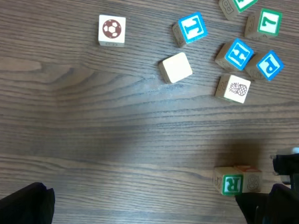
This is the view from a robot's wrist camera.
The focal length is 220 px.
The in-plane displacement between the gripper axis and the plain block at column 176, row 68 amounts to 30 mm right and 13 mm up.
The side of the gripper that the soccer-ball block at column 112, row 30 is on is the left.
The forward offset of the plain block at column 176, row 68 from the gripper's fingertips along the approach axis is 194 mm.
